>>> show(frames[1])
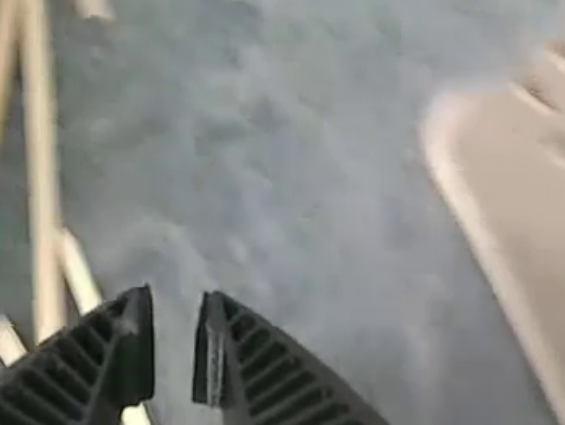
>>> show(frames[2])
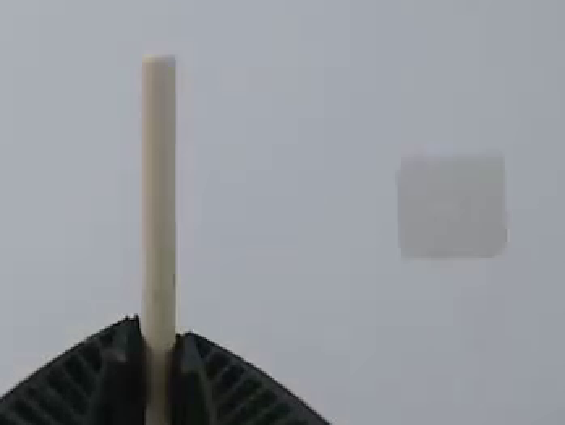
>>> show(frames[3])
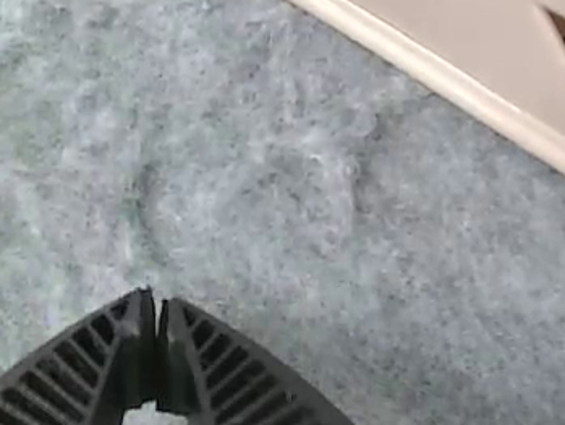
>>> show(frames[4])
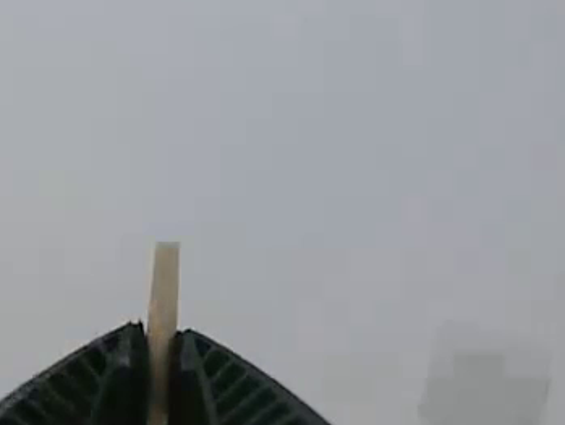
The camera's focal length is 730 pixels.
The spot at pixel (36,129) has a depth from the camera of 0.430 m.
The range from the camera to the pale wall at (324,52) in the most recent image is 0.441 m.
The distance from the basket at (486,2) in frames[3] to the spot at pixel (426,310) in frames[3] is 0.061 m.
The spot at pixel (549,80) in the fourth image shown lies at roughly 0.431 m from the camera.
